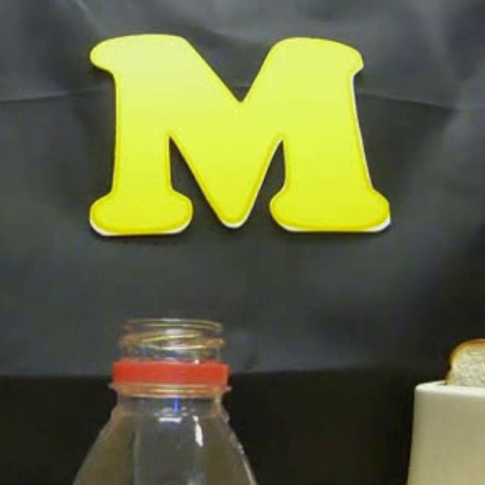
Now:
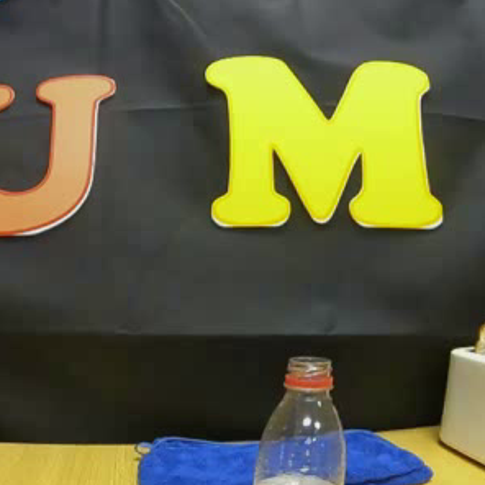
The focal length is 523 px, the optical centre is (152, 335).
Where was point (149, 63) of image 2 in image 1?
[30, 50]
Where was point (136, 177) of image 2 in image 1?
[1, 178]
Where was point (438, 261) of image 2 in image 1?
[386, 272]
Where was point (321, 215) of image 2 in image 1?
[234, 217]
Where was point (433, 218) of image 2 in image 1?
[378, 218]
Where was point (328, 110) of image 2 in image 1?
[240, 92]
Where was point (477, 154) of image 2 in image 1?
[426, 144]
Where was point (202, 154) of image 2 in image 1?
[82, 148]
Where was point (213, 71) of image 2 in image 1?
[100, 51]
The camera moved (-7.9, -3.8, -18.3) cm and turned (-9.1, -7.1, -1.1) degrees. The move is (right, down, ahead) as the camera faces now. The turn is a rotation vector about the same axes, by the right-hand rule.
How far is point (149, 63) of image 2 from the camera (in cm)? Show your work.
Match in image 1: (30, 50)
Lens distortion: too large to triangulate
Estimated depth ≈ 67.9 cm
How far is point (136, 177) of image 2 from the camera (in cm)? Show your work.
Match in image 1: (1, 178)
Lens distortion: too large to triangulate
Estimated depth ≈ 69.2 cm
